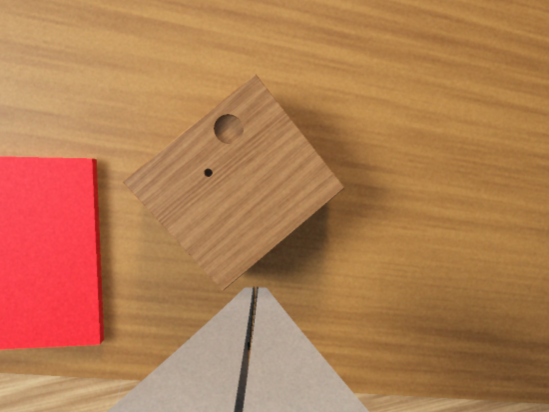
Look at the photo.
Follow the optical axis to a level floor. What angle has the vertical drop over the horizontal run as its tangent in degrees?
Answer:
84 degrees
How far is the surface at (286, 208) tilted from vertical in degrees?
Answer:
90 degrees
